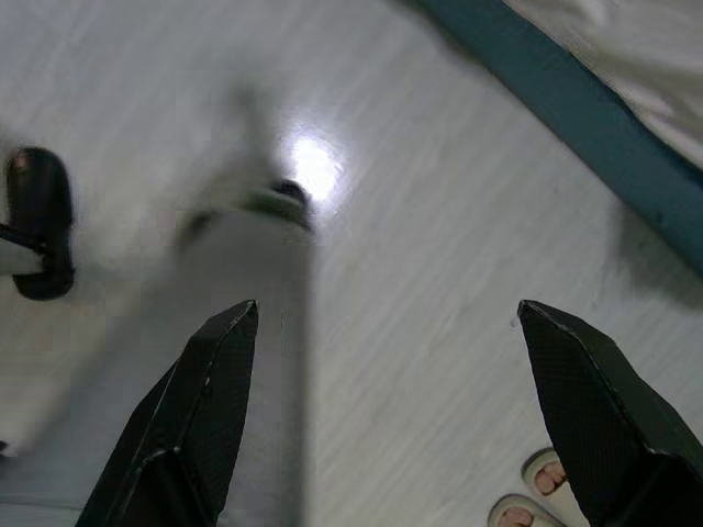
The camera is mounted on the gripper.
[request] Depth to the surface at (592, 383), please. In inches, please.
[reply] 3.1 in
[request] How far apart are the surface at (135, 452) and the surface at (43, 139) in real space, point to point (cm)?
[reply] 63.0 cm
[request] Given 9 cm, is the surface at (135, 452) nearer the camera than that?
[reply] Yes
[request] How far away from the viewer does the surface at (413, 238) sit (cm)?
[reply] 64.3 cm
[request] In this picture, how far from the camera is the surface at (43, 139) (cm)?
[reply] 55.8 cm
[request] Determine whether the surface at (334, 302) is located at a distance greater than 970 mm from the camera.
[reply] No
